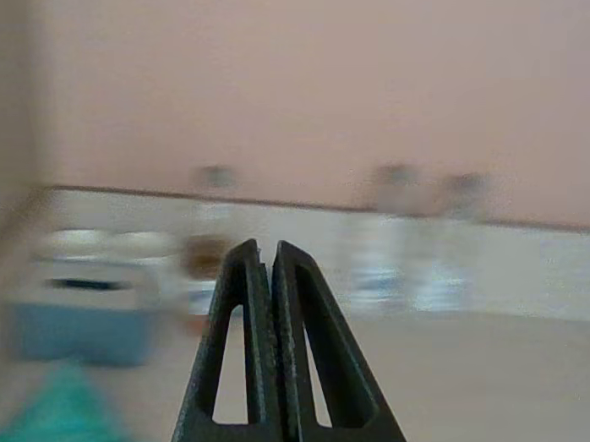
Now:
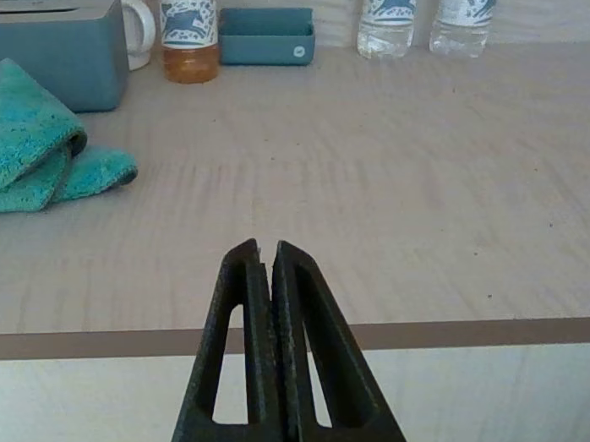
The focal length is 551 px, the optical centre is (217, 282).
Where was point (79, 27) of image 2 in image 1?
[121, 313]
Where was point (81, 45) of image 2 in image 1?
[120, 324]
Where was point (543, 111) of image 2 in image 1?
[481, 408]
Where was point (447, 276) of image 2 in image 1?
out of view
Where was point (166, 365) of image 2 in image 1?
out of view
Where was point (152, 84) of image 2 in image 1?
[172, 333]
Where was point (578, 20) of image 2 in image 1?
[527, 298]
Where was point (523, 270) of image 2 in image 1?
out of view
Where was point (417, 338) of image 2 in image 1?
out of view
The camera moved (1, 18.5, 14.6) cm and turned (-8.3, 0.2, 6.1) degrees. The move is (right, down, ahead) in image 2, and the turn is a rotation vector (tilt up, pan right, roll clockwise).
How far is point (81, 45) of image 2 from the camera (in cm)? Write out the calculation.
In image 1: (120, 324)
Lens distortion: small
Corrected for the turn = (120, 324) rotated by (8.3, -0.2, -6.1) degrees = (119, 254)
Parallax in y = 254 − 45 = 209 px
Pixels from centre = 254 − 282 = -28 px
Depth = (focal length × move down − pixels from centre × move ahead) ÷ parallax = (551 × 18.5 − (-28) × 14.6) ÷ 209 = (10193.5 − (-408.8)) ÷ 209 = 10602.3 ÷ 209 = 50.7 cm
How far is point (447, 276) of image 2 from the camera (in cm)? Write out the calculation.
In image 1: out of view, so can't triangulate
Depth ≈ 32.3 cm
